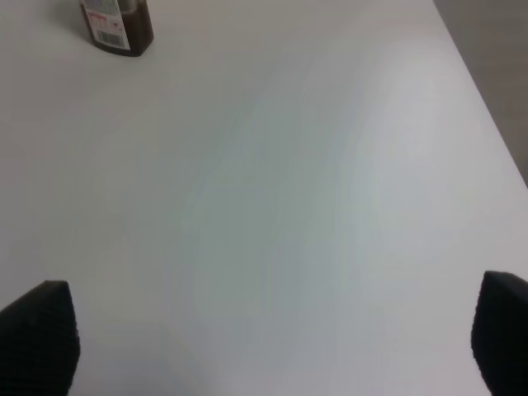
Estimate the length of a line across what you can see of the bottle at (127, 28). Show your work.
Actual size ≈ 6.0 cm
Edges: (87, 28), (152, 28)
Apparent size = 152 - 87 = 65 px
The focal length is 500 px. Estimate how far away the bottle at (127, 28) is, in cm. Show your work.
Depth = focal length × actual size / apparent size = 500 × 6.0 / 65 = 46.2 cm
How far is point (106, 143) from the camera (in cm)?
41.8
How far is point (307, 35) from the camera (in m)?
0.53
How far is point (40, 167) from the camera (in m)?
0.40
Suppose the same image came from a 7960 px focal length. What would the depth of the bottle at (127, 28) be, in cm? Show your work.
Depth = focal length × actual size / apparent size = 7960 × 6.0 / 65 = 734.8 cm
